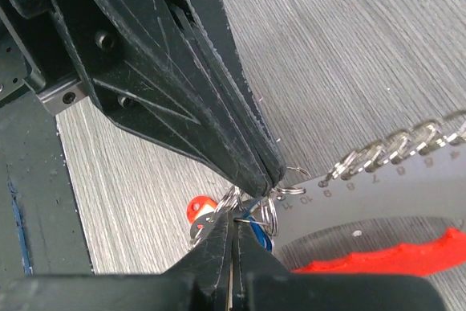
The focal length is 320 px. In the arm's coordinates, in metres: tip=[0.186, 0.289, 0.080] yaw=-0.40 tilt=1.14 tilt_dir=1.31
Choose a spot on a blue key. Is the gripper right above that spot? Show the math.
Blue key: pixel (260, 229)
Spot straight below the gripper: (261, 236)
Gap right in the picture ~ 0.015 m
Gap up in the picture ~ -0.004 m
Picture right, in the arm's axes = (cos(yaw), sin(yaw)) = (cos(-0.40), sin(-0.40)) = (0.921, -0.389)
Picture up, in the arm's axes = (-sin(yaw), cos(yaw)) = (0.389, 0.921)
Move = gap right * picture right + gap up * picture up = 0.015 * (0.921, -0.389) + (-0.004) * (0.389, 0.921) = (0.012, -0.010) m
Target = tip + move = (0.186, 0.289) + (0.012, -0.010) = (0.198, 0.279) m
Length of the move = sqrt(0.012**2 + (-0.010)**2) = 0.016 m
Lined up (within 0.02 m)? 0.016 < 0.02, so yes
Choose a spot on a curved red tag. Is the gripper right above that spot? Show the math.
Curved red tag: pixel (397, 255)
Spot straight below the gripper: (261, 236)
Gap right in the picture ~ 0.079 m
Gap up in the picture ~ -0.013 m
Picture right, in the arm's axes = (cos(yaw), sin(yaw)) = (cos(-0.40), sin(-0.40)) = (0.921, -0.389)
Picture up, in the arm's axes = (-sin(yaw), cos(yaw)) = (0.389, 0.921)
Move = gap right * picture right + gap up * picture up = 0.079 * (0.921, -0.389) + (-0.013) * (0.389, 0.921) = (0.068, -0.043) m
Target = tip + move = (0.186, 0.289) + (0.068, -0.043) = (0.254, 0.246) m
Length of the move = sqrt(0.068**2 + (-0.043)**2) = 0.080 m
Lined up (within 0.02 m)? 0.080 >= 0.02, so no
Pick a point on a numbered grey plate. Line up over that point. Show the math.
Numbered grey plate: pixel (397, 204)
Spot straight below the gripper: (261, 236)
Gap right in the picture ~ 0.080 m
Gap up in the picture ~ 0.013 m
Picture right, in the arm's axes = (cos(yaw), sin(yaw)) = (cos(-0.40), sin(-0.40)) = (0.921, -0.389)
Picture up, in the arm's axes = (-sin(yaw), cos(yaw)) = (0.389, 0.921)
Move = gap right * picture right + gap up * picture up = 0.080 * (0.921, -0.389) + 0.013 * (0.389, 0.921) = (0.079, -0.019) m
Target = tip + move = (0.186, 0.289) + (0.079, -0.019) = (0.265, 0.270) m
Length of the move = sqrt(0.079**2 + (-0.019)**2) = 0.081 m
Lined up already (within 0.02 m)? 0.081 >= 0.02, so no
